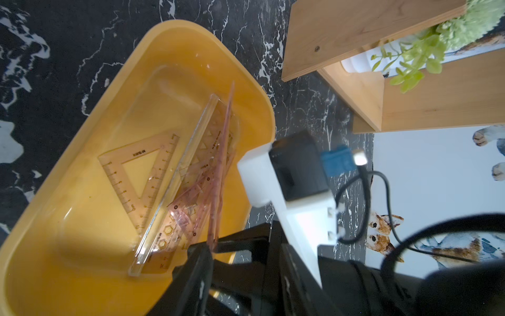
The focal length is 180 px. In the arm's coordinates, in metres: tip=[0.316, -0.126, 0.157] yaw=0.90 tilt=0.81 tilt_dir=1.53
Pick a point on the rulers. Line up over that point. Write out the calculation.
Rulers: at (175, 186)
Spot straight below the gripper: (167, 199)
Offset right in the picture ≈ 0.009 m
Offset up in the picture ≈ 0.013 m
Picture right, in the arm's axes = (cos(yaw), sin(yaw)) = (cos(0.90), sin(0.90)) = (0.622, 0.783)
Picture up, in the arm's axes = (-sin(yaw), cos(yaw)) = (-0.783, 0.622)
Move = offset right * picture right + offset up * picture up = 0.009 * (0.622, 0.783) + 0.013 * (-0.783, 0.622) = (-0.005, 0.015) m
New position = tip + move = (0.316, -0.126) + (-0.005, 0.015) = (0.311, -0.111) m
Distance to move = sqrt((-0.005)^2 + 0.015^2) = 0.016 m
Already lined up (within 0.02 m)? 0.016 < 0.02, so yes
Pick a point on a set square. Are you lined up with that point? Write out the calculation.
Set square: at (139, 174)
Spot straight below the gripper: (167, 199)
Offset right in the picture ≈ -0.026 m
Offset up in the picture ≈ 0.028 m
Picture right, in the arm's axes = (cos(yaw), sin(yaw)) = (cos(0.90), sin(0.90)) = (0.622, 0.783)
Picture up, in the arm's axes = (-sin(yaw), cos(yaw)) = (-0.783, 0.622)
Move = offset right * picture right + offset up * picture up = -0.026 * (0.622, 0.783) + 0.028 * (-0.783, 0.622) = (-0.038, -0.003) m
New position = tip + move = (0.316, -0.126) + (-0.038, -0.003) = (0.278, -0.129) m
Distance to move = sqrt((-0.038)^2 + (-0.003)^2) = 0.038 m
Lined up (within 0.02 m)? 0.038 >= 0.02, so no
